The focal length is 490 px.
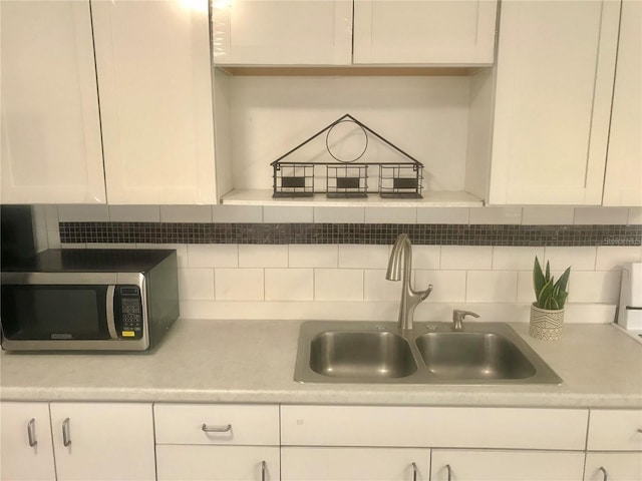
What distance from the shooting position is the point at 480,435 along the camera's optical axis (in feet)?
4.82

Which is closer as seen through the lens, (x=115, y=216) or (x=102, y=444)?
(x=102, y=444)

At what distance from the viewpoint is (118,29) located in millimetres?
1511

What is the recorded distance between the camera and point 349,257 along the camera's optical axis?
77.7 inches

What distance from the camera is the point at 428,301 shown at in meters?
1.99

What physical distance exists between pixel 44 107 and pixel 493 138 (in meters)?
1.42

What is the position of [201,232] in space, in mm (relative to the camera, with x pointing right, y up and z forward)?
(-477, 30, 1961)

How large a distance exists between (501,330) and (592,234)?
527mm

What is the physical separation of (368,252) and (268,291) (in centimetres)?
44

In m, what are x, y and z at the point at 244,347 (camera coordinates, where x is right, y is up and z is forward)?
(-0.27, -0.38, 1.74)

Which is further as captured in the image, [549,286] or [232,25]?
[549,286]

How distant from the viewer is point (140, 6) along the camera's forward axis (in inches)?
59.0

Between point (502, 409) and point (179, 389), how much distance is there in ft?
3.14

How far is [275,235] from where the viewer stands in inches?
77.4

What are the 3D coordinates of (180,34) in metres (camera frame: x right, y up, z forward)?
(-0.43, 0.63, 1.51)

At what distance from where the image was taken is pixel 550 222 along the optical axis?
1926 mm

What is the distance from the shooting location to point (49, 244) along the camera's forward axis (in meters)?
1.97

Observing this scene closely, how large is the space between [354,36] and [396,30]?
0.43 ft

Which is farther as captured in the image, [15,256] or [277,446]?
[15,256]

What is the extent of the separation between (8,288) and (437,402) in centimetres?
142

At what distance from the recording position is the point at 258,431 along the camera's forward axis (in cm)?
148
